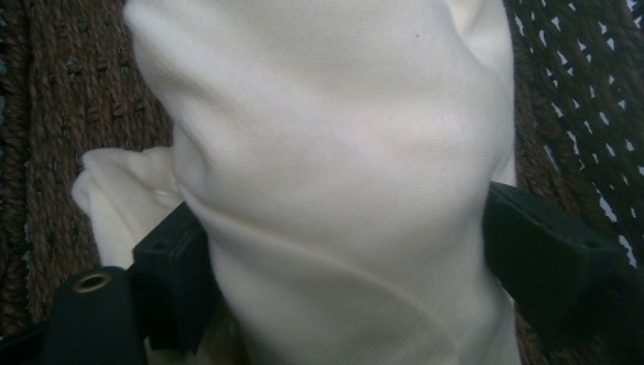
farther one between the spot at pixel (585, 136) and the spot at pixel (353, 175) ... The spot at pixel (585, 136).
the spot at pixel (447, 189) to the spot at pixel (353, 175) dist ... 0.8 inches.
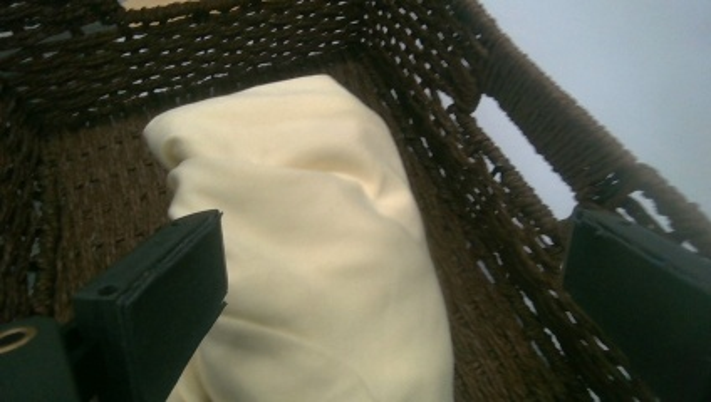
farther one between the spot at pixel (440, 131) and the spot at pixel (344, 178) ... The spot at pixel (440, 131).
the spot at pixel (289, 181) to the spot at pixel (440, 131) dist ... 4.8 inches.
